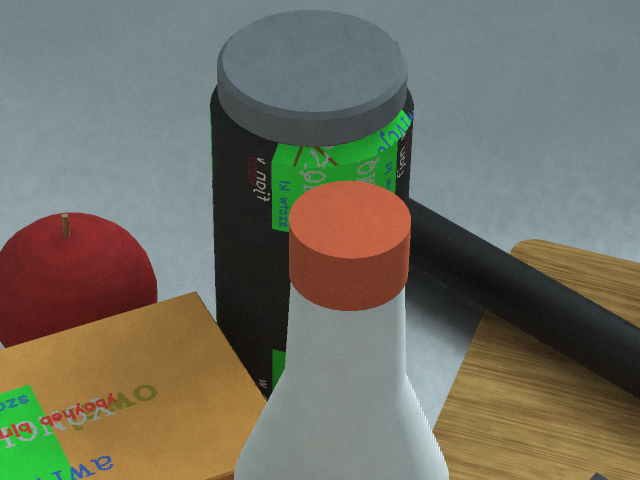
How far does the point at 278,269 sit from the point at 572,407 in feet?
0.465

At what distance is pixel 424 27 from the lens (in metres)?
0.933

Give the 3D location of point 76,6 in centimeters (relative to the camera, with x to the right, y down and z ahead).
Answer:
(-12.7, -12.2, 94.4)

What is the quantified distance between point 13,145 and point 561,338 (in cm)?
28.3

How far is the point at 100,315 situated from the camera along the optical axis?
0.695m

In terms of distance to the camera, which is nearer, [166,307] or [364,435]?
[364,435]

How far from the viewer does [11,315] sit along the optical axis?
69.8cm

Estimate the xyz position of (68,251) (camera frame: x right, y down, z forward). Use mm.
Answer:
(-97, 4, 698)

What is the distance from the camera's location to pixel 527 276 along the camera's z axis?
29.21 inches

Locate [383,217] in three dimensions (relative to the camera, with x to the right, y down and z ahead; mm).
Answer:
(16, -6, 445)

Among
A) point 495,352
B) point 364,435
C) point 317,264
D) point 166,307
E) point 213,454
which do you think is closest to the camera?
point 317,264

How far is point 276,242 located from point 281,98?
5.7 centimetres

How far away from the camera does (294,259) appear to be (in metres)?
0.444

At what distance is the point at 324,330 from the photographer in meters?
0.450

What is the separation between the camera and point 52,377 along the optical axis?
25.53 inches

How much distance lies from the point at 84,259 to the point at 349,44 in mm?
136

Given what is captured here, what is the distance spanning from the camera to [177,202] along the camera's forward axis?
0.820 meters

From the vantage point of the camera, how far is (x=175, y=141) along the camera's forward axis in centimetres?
85.5

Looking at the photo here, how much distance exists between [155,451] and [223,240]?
0.092m

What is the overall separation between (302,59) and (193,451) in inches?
5.63

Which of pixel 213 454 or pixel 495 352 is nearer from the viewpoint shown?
pixel 213 454

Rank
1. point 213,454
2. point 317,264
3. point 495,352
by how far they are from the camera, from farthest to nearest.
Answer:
1. point 495,352
2. point 213,454
3. point 317,264

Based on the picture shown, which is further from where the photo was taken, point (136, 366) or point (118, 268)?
point (118, 268)
